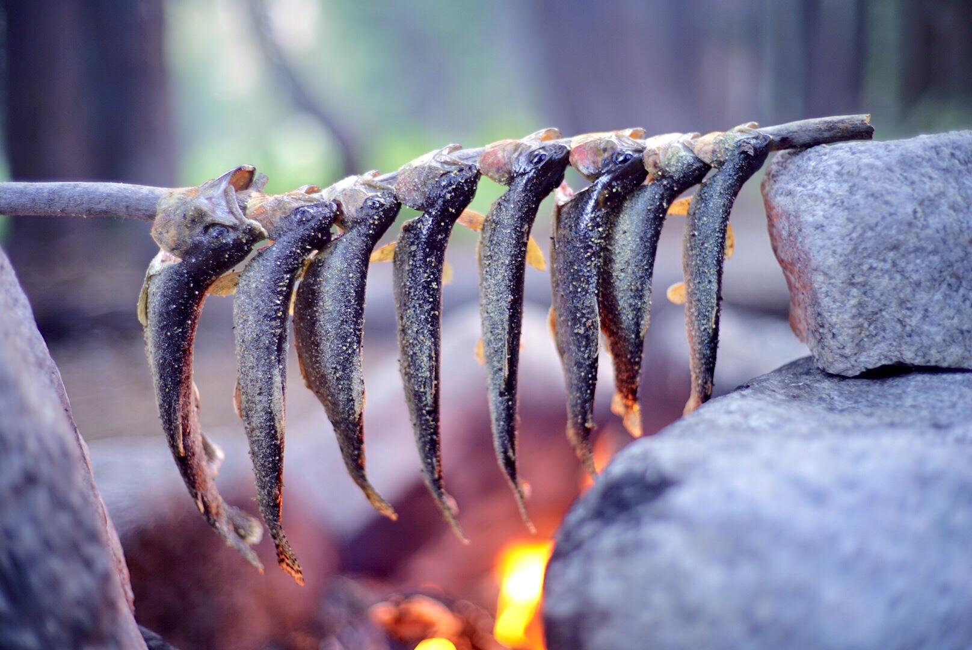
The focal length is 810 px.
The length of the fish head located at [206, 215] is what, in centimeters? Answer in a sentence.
The span of the fish head located at [206, 215] along its longest direction is 5cm.
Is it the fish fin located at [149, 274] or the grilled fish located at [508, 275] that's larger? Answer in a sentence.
Physically, out of the grilled fish located at [508, 275] and the fish fin located at [149, 274], the larger is the grilled fish.
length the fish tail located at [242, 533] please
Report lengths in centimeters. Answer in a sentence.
Tip to tip, the fish tail located at [242, 533] measures about 4cm.
